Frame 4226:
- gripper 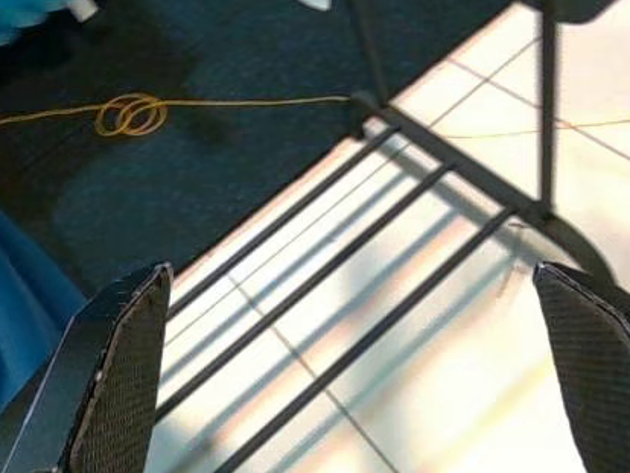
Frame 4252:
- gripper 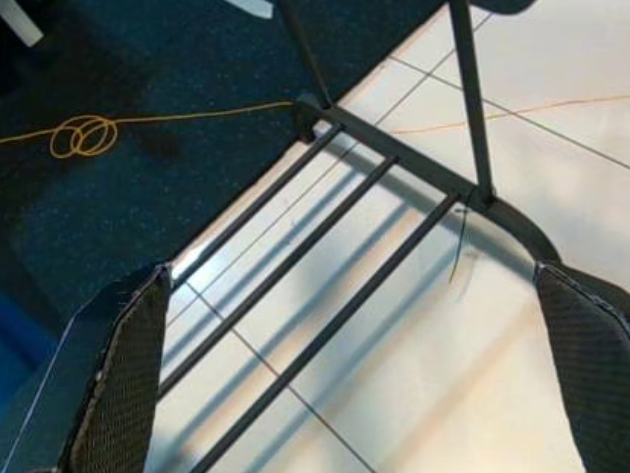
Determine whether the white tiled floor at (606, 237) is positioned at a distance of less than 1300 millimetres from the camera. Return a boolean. True
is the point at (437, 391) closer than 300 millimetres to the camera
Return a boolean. False
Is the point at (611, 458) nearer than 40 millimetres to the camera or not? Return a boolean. False
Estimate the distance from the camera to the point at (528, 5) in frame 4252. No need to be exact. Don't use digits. One thousand one hundred four millimetres.
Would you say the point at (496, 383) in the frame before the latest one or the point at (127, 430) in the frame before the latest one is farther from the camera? The point at (496, 383) in the frame before the latest one.
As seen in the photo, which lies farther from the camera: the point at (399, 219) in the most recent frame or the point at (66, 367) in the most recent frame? The point at (399, 219) in the most recent frame.
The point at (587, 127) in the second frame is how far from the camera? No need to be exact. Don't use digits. Nine hundred thirty millimetres.
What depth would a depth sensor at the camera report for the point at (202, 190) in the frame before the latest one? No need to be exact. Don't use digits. One thousand seventy-three millimetres.
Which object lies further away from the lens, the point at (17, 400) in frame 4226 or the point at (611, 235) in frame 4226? The point at (611, 235) in frame 4226.
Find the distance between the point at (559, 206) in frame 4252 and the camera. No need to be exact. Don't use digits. Eight hundred eighty-one millimetres.
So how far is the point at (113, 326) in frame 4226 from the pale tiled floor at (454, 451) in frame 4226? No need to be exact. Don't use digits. Seven hundred thirty-eight millimetres.
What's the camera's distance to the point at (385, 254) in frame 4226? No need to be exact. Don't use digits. Nine hundred ten millimetres.
